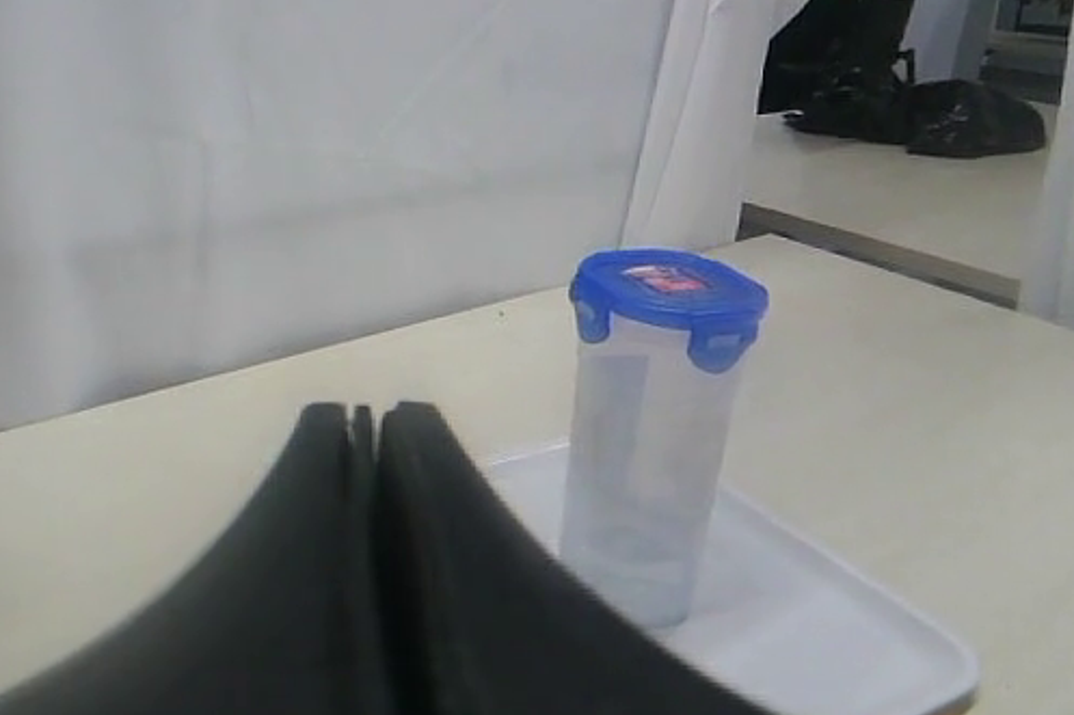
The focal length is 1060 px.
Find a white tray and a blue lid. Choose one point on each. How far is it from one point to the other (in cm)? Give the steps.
White tray: at (789, 627), depth ≈ 52.5 cm
Blue lid: at (655, 288), depth ≈ 49.2 cm
Gap in the image plane ≈ 18.2 cm
Depth gap = 52.5 − 49.2 = 3.3 cm
Straight-line distance = √(gap in the image plane² + depth gap²) = √(18.2² + 3.3²) = 18.5 cm
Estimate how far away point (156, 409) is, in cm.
72.4
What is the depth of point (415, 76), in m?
0.814
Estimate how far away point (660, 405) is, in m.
0.484
